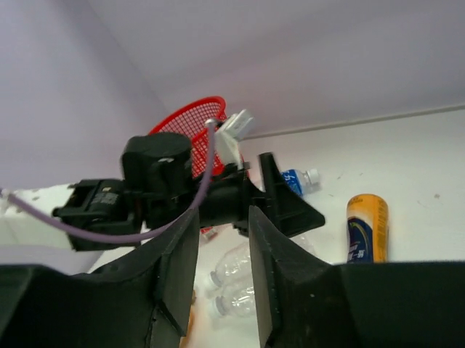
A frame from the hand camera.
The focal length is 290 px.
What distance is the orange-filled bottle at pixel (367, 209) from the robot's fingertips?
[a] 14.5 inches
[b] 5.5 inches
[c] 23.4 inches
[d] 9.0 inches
a
